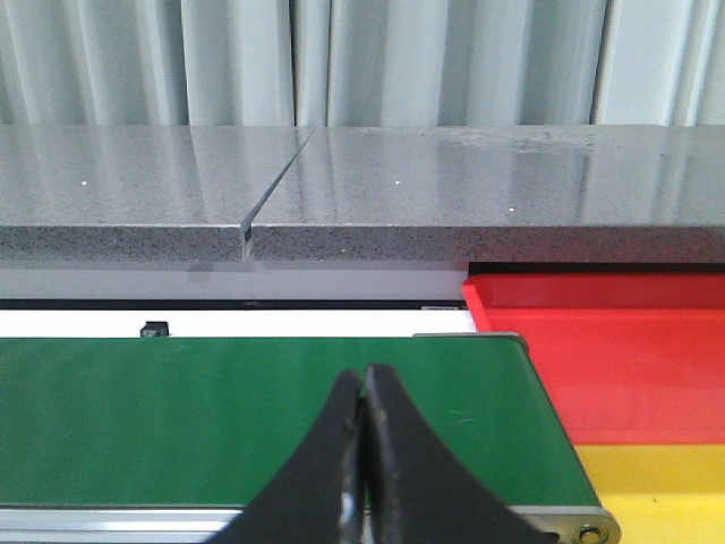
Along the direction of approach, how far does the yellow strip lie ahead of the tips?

175 mm

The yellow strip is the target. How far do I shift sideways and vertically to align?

right: 181 mm / down: 183 mm

